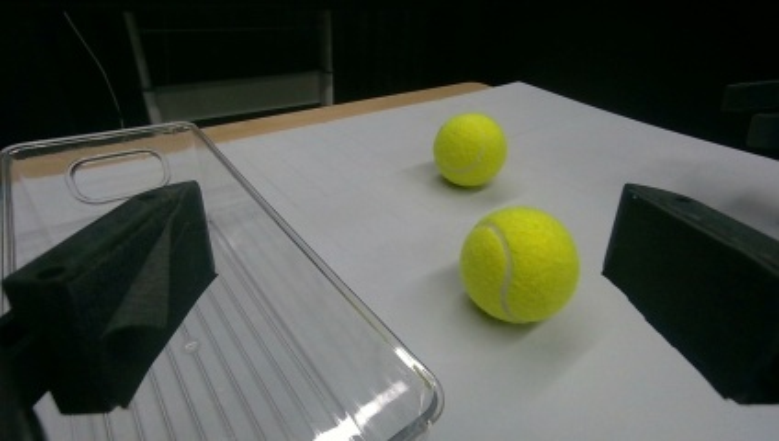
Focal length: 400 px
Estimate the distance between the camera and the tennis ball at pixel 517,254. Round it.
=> Roughly 21cm
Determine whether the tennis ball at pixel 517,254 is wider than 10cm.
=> No
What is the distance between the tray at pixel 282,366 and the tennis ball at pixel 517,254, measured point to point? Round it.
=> Roughly 13cm
